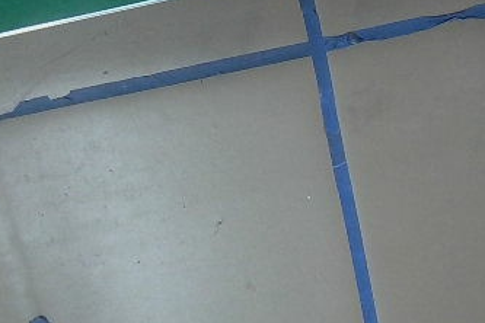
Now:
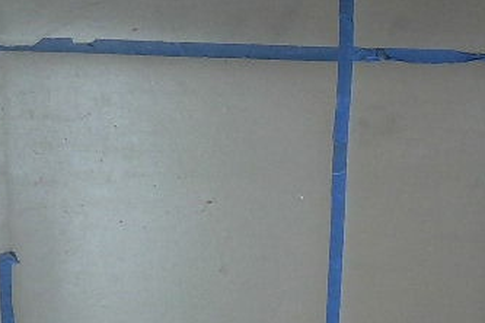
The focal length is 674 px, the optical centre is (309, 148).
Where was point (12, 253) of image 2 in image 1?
[42, 317]
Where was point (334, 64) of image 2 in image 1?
[308, 59]
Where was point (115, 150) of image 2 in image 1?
[116, 194]
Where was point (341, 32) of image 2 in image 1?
[307, 26]
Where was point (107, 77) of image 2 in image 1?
[91, 125]
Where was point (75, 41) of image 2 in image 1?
[51, 97]
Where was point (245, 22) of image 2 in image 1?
[211, 39]
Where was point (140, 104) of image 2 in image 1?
[129, 143]
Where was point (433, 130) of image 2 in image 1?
[422, 100]
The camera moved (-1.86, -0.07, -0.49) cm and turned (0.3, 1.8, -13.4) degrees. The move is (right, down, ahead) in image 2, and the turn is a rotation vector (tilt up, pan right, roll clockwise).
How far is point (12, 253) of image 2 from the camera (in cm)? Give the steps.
Same point in image 1: (42, 317)
Lens distortion: small
Without the rotation = (42, 317) rotated by (-0.3, -1.8, 13.4) degrees = (-16, 253)
Disparity in x = -16 - 12 = -28 px
Pixels from centre = -16 - 309 = -325 px
Depth = (focal length × move right - pixels from centre × move ahead) / disparity = (674 × (-1.86) - (-325) × (-0.49)) / (-28) = (-1253.64 - 159.25) / (-28) = -1412.89 / (-28) = 50.5 cm
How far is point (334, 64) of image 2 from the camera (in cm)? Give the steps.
Same point in image 1: (308, 59)
Lens distortion: small
Without the rotation = (308, 59) rotated by (-0.3, -1.8, 13.4) degrees = (307, 62)
Disparity in x = 307 - 334 = -27 px
Pixels from centre = 307 - 309 = -2 px
Depth = (focal length × move right - pixels from centre × move ahead) / disparity = (674 × (-1.86) - (-2) × (-0.49)) / (-27) = (-1253.64 - 0.98) / (-27) = -1254.62 / (-27) = 46.5 cm
